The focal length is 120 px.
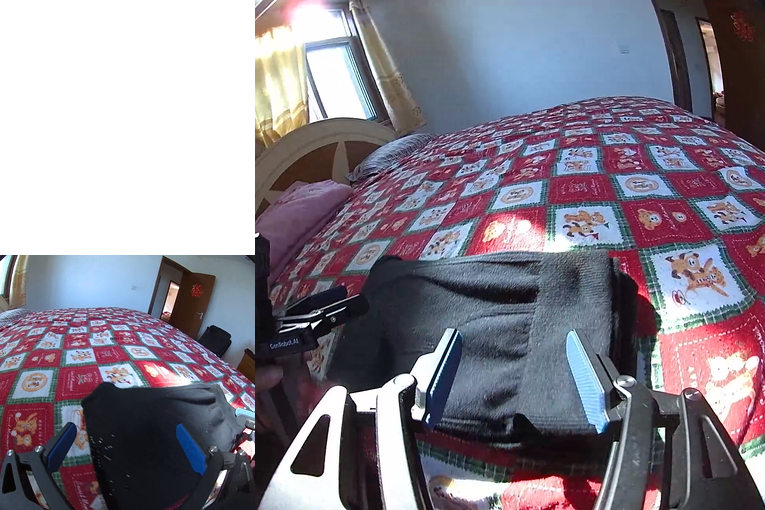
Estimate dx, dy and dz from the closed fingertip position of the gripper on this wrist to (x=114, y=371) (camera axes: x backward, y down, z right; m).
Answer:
(-0.120, -0.065, -0.025)

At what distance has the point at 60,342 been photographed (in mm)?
322

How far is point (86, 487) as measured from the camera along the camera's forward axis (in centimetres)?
8.3

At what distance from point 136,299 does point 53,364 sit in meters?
2.456

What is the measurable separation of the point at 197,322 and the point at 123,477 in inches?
109.29

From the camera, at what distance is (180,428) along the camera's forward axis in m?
0.097

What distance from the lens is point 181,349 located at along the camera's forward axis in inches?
19.53

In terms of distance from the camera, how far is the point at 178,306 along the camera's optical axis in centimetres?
233.8

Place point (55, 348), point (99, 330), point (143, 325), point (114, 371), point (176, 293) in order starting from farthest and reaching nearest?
point (176, 293), point (143, 325), point (99, 330), point (55, 348), point (114, 371)

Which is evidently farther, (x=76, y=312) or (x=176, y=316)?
(x=176, y=316)

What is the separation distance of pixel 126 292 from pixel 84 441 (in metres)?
2.516

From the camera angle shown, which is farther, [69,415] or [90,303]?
[90,303]

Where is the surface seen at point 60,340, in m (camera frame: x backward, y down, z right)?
(-0.334, -0.142, -0.218)

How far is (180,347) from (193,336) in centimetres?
221.6

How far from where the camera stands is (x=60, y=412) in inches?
5.74

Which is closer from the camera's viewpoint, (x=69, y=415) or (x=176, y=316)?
(x=69, y=415)

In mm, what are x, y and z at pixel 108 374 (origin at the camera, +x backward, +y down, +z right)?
(-236, -15, -39)

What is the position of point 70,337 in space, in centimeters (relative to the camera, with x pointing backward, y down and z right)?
(-36.4, -15.9, -19.8)

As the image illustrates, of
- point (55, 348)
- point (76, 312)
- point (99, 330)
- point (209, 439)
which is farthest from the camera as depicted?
point (76, 312)

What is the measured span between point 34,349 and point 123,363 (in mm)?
258

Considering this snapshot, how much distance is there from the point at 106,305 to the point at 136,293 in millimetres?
657

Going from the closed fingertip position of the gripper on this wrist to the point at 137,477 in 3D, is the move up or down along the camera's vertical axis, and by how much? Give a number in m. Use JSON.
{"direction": "down", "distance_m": 0.054}

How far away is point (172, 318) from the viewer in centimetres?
261.6

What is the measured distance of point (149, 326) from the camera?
2.216 feet

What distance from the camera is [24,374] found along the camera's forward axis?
0.175 m

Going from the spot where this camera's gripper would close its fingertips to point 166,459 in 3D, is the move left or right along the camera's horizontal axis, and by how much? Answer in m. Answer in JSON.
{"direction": "right", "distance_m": 0.045}

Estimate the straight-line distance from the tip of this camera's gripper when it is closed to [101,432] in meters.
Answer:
0.033
